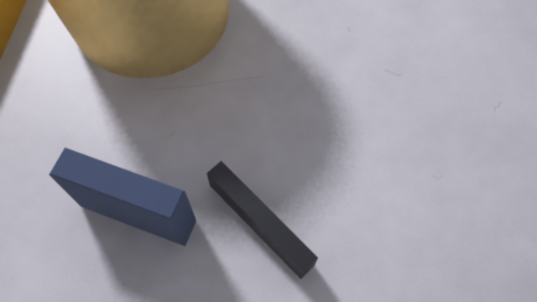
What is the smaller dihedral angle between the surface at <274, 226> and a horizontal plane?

0°

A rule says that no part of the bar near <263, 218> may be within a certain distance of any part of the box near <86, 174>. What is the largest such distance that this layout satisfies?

0.7 inches

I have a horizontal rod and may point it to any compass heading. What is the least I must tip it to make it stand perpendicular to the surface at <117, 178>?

90°

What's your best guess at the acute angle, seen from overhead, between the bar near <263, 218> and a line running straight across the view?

46°

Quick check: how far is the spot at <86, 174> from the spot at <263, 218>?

3.3 inches

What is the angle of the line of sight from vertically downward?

24°

